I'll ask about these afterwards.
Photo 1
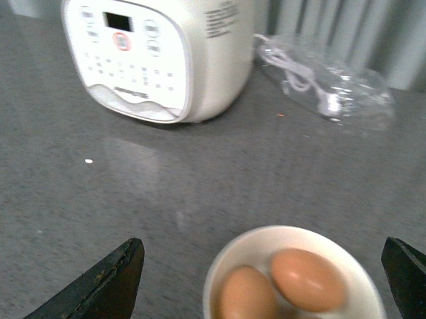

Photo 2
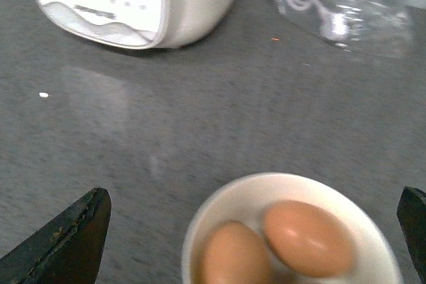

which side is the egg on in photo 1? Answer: right
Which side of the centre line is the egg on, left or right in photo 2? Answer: right
